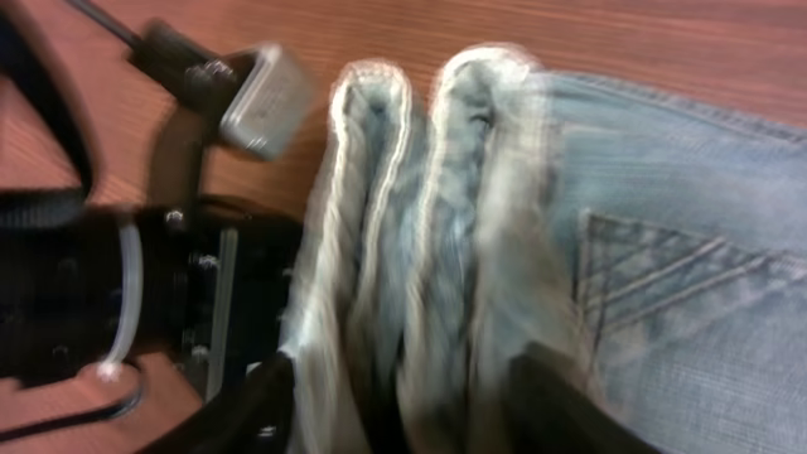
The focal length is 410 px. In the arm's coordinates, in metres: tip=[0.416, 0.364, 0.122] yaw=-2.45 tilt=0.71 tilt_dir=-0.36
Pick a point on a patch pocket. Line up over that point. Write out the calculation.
Patch pocket: at (694, 302)
Where the gripper would land: (499, 333)
Gap right in the picture ~ 0.085 m
Gap up in the picture ~ 0.017 m
Picture right, in the arm's axes = (cos(yaw), sin(yaw)) = (cos(-2.45), sin(-2.45)) = (-0.770, -0.638)
Picture up, in the arm's axes = (-sin(yaw), cos(yaw)) = (0.638, -0.770)
Move = gap right * picture right + gap up * picture up = 0.085 * (-0.770, -0.638) + 0.017 * (0.638, -0.770) = (-0.055, -0.067) m
New position = tip + move = (0.416, 0.364) + (-0.055, -0.067) = (0.361, 0.297) m
Distance to move = sqrt((-0.055)**2 + (-0.067)**2) = 0.087 m
Lined up to begin with (within 0.02 m)? 0.087 >= 0.02, so no
